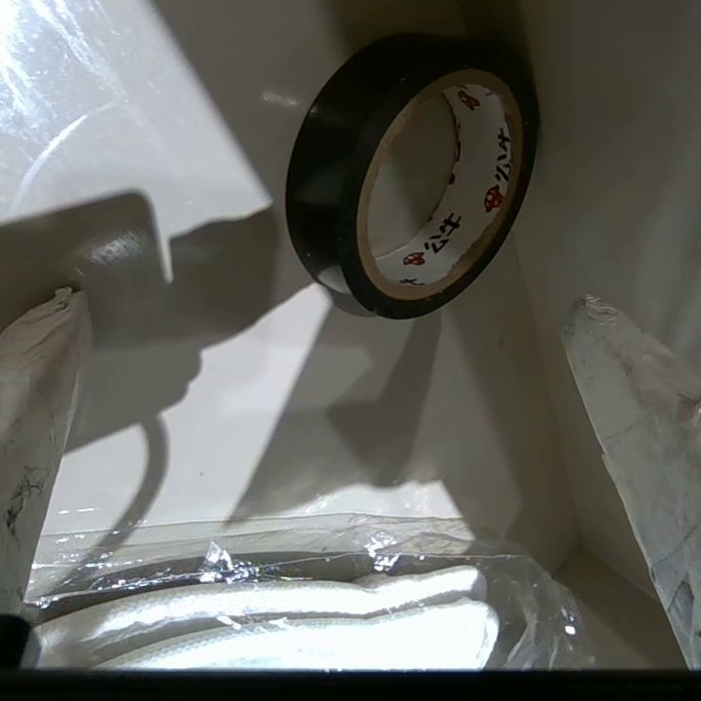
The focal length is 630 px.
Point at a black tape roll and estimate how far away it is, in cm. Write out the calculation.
Location: (411, 69)
Edge pixels: (355, 298), (463, 39)
Apparent size = √((463 - 355)² + (298 - 39)²) = 281 px
Physical size ≈ 6.1 cm
Depth = focal length × physical size / apparent size = 630 × 6.1 / 281 = 13.7 cm
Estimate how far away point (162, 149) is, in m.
0.125
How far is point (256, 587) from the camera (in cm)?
17.3
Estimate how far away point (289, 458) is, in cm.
18.6
